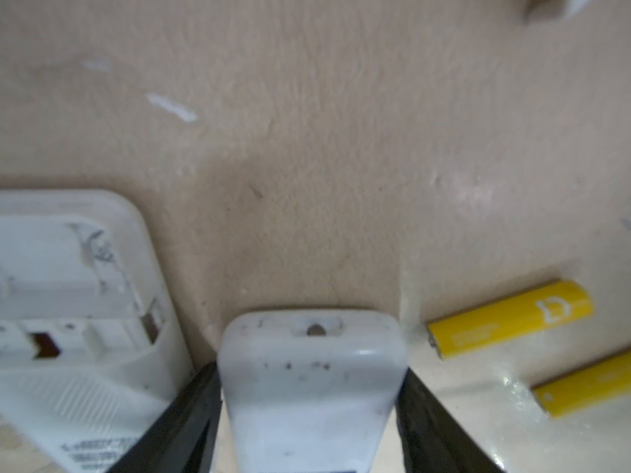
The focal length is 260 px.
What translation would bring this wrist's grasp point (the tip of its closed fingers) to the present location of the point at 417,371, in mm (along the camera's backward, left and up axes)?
(-9, -44, 0)

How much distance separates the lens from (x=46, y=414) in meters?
0.07

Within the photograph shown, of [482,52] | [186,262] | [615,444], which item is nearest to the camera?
[482,52]

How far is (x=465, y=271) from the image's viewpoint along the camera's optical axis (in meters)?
0.08

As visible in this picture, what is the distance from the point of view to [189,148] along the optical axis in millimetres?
56

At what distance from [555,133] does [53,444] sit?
163 millimetres

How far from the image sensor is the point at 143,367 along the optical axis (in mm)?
70

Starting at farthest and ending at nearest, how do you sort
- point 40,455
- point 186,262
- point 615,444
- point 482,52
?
point 615,444 → point 40,455 → point 186,262 → point 482,52

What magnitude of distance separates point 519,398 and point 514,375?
1.9cm

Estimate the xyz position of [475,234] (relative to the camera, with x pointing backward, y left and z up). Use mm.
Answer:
(-73, -43, 1)

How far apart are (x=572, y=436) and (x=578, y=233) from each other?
0.423ft

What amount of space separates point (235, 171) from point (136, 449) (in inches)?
2.63

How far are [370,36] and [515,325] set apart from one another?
8.3cm

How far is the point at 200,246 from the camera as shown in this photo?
0.07 m

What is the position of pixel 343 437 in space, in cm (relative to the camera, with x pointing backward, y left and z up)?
(-8.8, -0.9, -6.1)

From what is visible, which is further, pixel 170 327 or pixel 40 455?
pixel 40 455

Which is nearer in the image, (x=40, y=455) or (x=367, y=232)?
(x=367, y=232)

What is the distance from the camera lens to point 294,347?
71mm

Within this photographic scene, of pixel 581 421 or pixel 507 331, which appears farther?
pixel 581 421

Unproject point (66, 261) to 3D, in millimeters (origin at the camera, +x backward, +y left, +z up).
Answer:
(-64, 62, -6)

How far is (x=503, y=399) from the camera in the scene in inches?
4.70

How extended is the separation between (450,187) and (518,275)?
0.04 meters

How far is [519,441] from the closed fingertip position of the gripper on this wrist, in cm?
12.8

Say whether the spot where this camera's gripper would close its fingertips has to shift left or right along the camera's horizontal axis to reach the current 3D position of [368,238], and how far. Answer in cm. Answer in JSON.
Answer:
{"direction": "right", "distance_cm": 1.8}

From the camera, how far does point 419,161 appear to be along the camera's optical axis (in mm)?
61

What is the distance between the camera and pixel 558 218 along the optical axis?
0.07 metres

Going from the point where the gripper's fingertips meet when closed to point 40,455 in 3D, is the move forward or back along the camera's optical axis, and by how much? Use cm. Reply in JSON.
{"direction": "forward", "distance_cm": 2.7}
